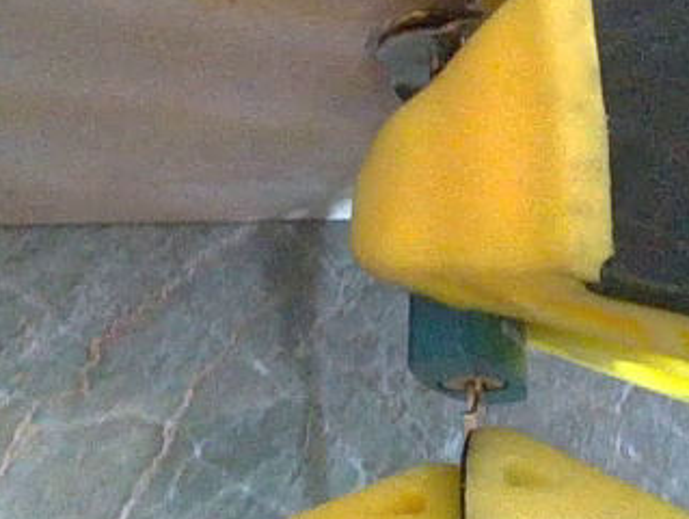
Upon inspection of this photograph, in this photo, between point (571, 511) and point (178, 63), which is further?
point (178, 63)

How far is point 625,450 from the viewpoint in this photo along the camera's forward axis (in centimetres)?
16.3

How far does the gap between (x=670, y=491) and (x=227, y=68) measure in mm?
119

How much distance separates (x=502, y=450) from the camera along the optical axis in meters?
0.090

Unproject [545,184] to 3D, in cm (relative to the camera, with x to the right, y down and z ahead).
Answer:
(1.6, -0.6, 6.7)

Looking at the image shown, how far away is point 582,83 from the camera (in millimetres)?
66

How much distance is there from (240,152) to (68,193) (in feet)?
0.084

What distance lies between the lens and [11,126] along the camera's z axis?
0.358 ft

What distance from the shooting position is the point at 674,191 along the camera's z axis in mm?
60

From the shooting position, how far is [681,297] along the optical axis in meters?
0.058

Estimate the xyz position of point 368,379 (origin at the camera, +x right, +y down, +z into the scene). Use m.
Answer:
(0.004, 0.020, 0.148)

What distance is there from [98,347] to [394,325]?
0.050m

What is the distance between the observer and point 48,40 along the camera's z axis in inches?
3.69

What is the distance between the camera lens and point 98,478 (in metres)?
0.125

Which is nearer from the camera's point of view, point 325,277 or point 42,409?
point 42,409

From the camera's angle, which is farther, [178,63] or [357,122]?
[357,122]
